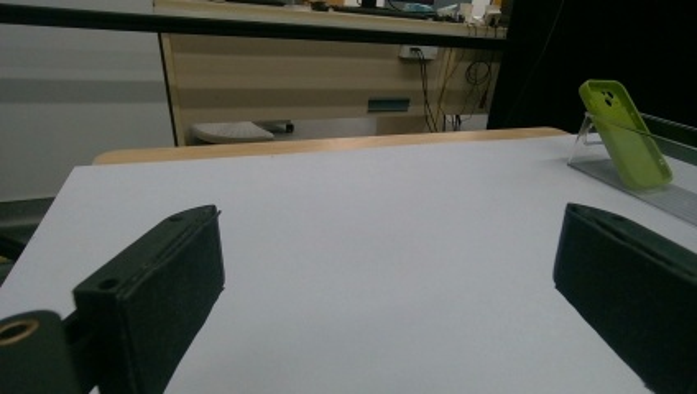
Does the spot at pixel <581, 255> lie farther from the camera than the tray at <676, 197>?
no
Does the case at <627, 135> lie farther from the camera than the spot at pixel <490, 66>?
no
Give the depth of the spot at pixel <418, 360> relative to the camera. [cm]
Looks like 19.8 cm.
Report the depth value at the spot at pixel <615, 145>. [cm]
42.9 cm, roughly.
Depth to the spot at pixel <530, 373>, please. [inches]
About 7.7 in.
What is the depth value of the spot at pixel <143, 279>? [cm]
Close to 6.1 cm.
